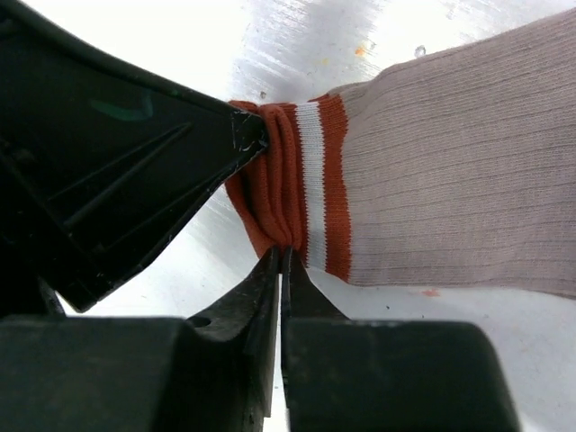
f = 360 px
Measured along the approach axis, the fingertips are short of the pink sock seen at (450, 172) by 0.6cm.
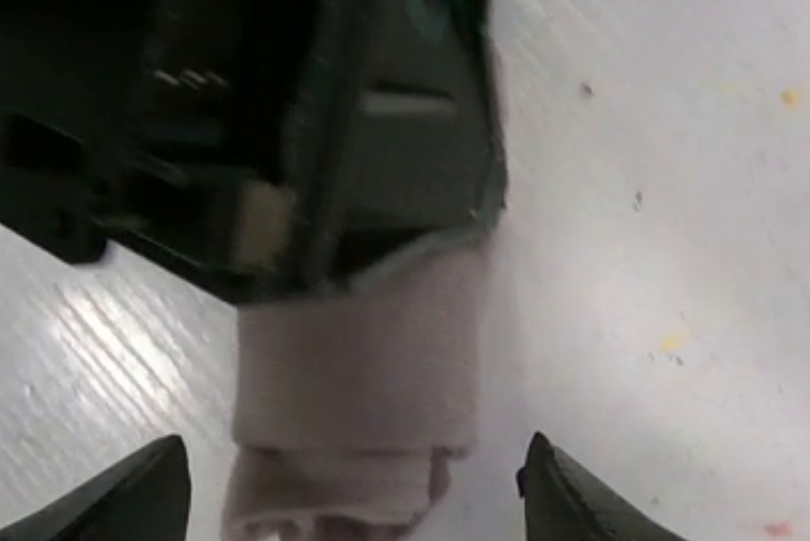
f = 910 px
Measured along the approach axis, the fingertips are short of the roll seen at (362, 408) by 1.8cm.
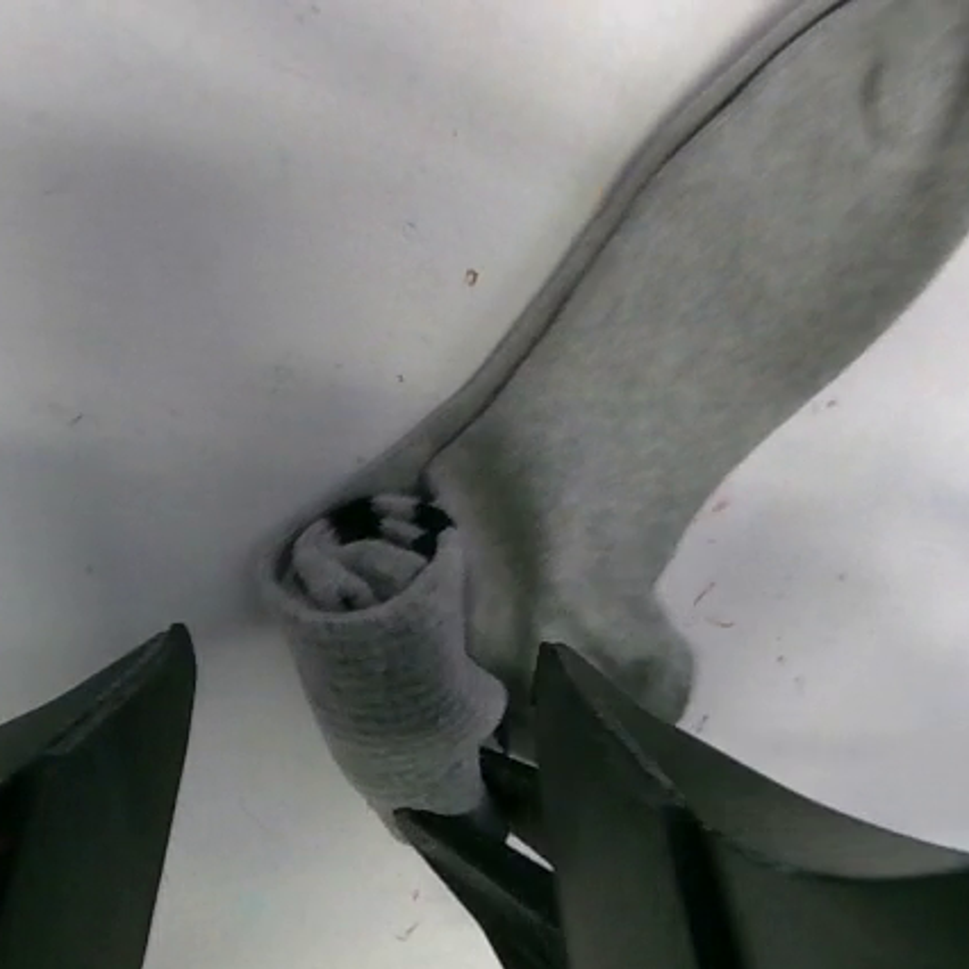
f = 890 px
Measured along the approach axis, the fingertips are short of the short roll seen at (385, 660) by 0.6cm.
